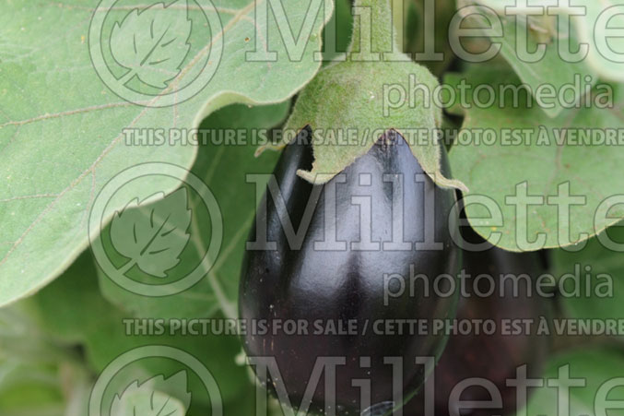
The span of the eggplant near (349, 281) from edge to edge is 9.6 cm.
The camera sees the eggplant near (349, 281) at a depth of 52.0 cm.
